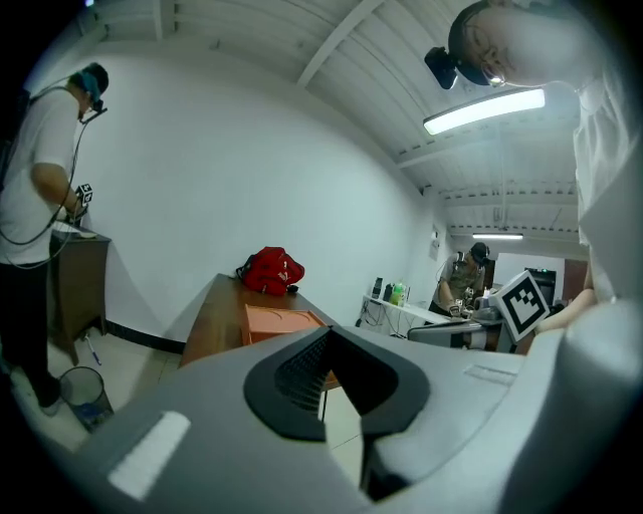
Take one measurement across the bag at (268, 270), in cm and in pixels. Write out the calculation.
Actual size ≈ 30.8 cm
Edge pixels: (254, 255), (286, 289)
Size in the image = √((286 − 254)² + (289 − 255)²) = 47 px
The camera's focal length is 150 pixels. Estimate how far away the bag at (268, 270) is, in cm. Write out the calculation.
Depth = focal length × actual size ÷ size in the image = 150 × 30.8 ÷ 47 = 98.3 cm
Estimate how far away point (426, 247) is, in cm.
222.3
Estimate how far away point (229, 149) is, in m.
0.882
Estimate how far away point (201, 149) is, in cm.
77.4
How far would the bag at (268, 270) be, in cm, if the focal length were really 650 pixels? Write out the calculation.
Depth = focal length × actual size ÷ size in the image = 650 × 30.8 ÷ 47 = 426.0 cm
